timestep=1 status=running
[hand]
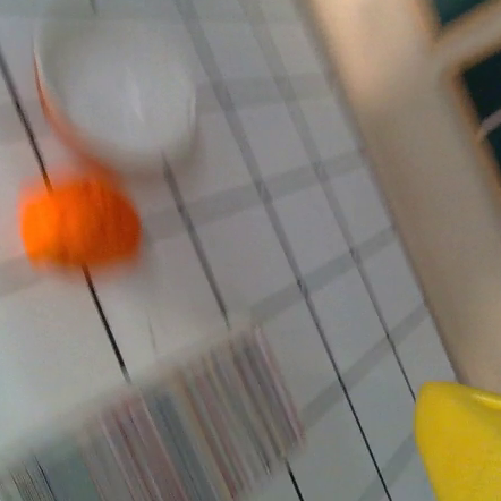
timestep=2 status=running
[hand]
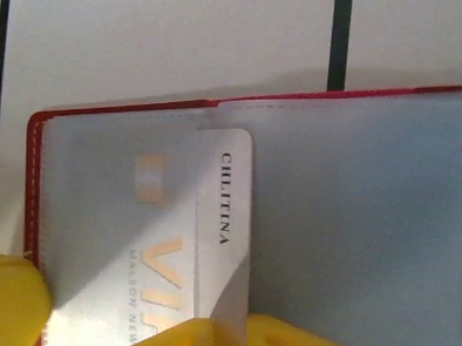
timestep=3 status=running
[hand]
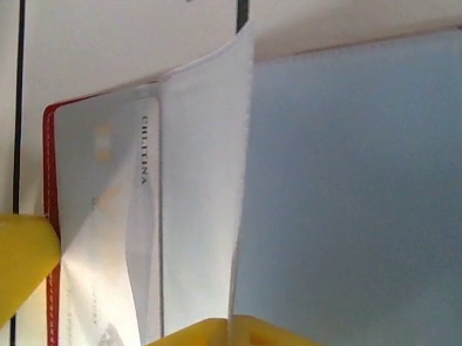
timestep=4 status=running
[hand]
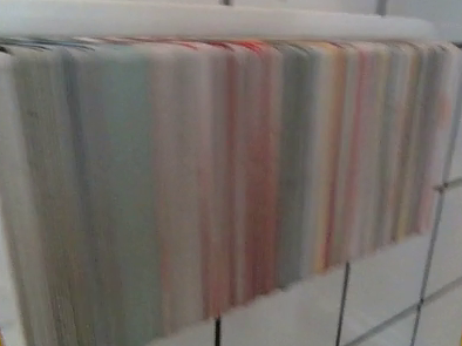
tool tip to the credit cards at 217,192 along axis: 5 cm
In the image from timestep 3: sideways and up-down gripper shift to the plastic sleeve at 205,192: 1 cm to the left, then 1 cm up
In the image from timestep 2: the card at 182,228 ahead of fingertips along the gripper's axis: 2 cm
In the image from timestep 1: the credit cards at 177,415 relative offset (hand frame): 1 cm to the left, then 13 cm down, then 12 cm forward
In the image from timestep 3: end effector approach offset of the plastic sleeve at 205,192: 4 cm
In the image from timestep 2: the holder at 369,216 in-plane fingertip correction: 3 cm to the right, then 2 cm up
